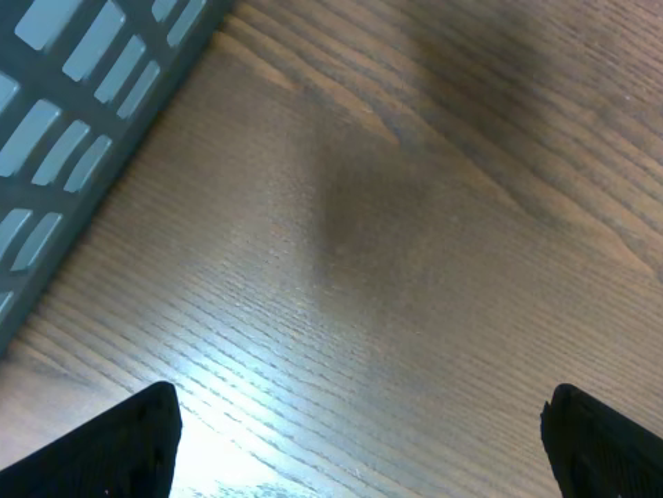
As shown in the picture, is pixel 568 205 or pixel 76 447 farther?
pixel 568 205

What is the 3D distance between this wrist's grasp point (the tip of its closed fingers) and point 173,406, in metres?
0.039

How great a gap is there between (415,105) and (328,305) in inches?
4.58

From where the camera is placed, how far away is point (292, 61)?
24.1 cm

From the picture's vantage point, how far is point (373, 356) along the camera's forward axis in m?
0.233

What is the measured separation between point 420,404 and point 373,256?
0.266 ft

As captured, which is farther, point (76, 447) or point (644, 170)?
point (644, 170)

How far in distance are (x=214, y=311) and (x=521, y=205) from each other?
0.564 feet

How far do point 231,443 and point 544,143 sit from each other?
230 millimetres

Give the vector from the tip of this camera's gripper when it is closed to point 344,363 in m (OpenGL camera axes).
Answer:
(0.002, -0.025, -0.137)

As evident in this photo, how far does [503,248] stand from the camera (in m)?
0.236

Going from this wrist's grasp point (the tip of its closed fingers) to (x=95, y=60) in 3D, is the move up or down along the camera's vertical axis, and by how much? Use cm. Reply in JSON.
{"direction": "up", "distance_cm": 9.4}

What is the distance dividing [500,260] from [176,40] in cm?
18.7

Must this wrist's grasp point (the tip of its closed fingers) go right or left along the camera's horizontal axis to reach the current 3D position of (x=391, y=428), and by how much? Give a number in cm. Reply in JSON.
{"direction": "right", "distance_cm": 2.6}

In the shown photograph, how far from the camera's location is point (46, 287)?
233mm

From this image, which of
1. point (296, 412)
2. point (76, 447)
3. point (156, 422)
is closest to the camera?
point (76, 447)

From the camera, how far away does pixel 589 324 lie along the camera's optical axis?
0.769 feet

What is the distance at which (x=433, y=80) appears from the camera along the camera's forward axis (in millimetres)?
241

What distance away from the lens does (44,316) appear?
0.764 ft

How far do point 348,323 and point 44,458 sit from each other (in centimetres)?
17.5

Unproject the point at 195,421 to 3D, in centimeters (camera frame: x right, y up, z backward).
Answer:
(-6.8, -8.7, -23.1)

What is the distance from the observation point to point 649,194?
0.239 meters

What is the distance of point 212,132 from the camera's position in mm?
238

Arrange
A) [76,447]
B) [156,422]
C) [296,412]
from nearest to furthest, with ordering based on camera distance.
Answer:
[76,447], [156,422], [296,412]

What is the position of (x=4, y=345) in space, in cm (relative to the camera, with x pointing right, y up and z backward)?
(-15.6, -4.6, -22.2)

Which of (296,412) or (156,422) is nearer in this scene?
(156,422)

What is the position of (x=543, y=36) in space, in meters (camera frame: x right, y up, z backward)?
(0.119, 0.119, -0.243)
